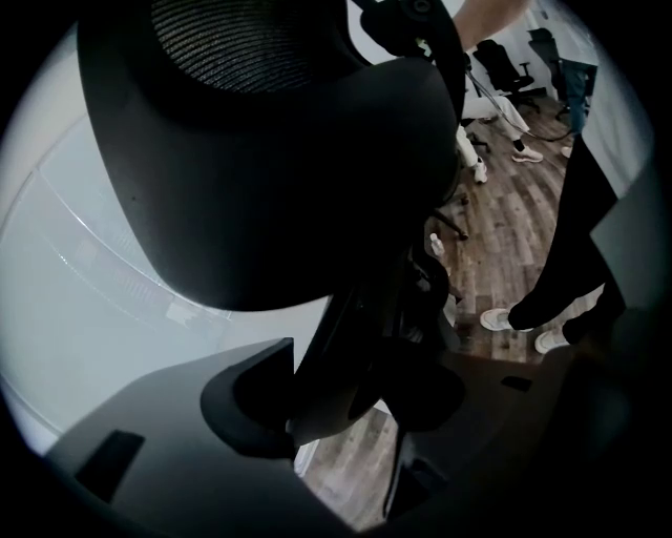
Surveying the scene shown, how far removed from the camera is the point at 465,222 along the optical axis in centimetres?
102.9

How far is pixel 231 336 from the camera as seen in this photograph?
638 mm

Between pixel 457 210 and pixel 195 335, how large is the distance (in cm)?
193.4

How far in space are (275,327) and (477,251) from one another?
1.353m

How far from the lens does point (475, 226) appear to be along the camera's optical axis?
958 millimetres

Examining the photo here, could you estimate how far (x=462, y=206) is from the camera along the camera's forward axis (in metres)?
1.104

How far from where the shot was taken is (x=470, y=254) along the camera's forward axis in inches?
35.62

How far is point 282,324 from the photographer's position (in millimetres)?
758

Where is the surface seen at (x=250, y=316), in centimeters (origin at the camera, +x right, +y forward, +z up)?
(-42.7, 71.5, -25.2)

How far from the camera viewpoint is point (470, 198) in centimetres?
107.2

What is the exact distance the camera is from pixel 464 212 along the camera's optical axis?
1.067 meters

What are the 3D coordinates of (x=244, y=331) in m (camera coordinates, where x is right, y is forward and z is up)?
(-0.449, 0.680, -0.319)

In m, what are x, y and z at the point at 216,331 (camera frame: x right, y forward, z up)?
(-0.546, 0.597, -0.299)

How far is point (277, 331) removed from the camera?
737mm
